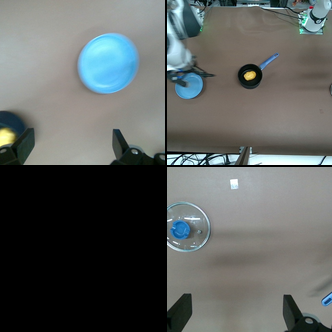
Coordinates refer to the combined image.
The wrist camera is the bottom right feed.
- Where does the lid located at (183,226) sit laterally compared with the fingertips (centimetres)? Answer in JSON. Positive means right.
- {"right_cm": -20.0}
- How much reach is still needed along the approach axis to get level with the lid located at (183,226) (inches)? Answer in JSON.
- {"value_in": 13.7}
